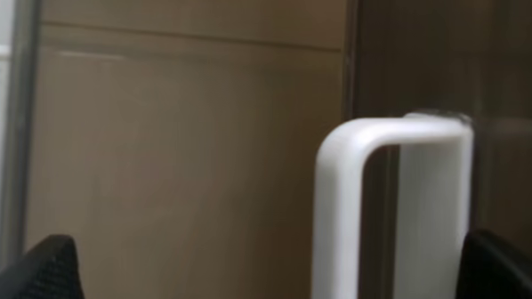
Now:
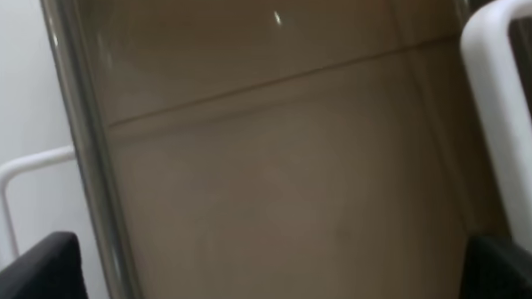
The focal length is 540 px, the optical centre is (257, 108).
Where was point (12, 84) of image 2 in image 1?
out of view
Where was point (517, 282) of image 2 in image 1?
on the gripper
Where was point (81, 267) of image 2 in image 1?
on the gripper
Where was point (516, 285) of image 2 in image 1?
on the gripper
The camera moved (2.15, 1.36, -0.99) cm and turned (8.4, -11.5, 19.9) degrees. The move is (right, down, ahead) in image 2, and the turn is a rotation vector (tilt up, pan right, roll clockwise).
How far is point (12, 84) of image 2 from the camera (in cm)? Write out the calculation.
Match in image 1: out of view, so can't triangulate
Depth by eye ~ 24.0 cm
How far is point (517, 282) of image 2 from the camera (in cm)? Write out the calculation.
Match in image 1: it moves with the camera, so can't triangulate
Depth by eye ~ 9.2 cm
